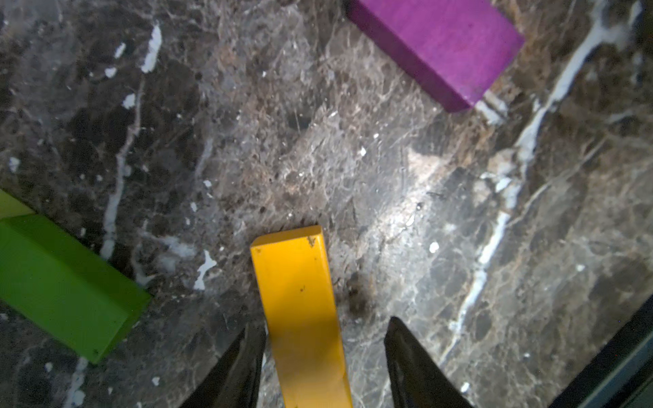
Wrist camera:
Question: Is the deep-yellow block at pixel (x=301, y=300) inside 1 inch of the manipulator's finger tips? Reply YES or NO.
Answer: YES

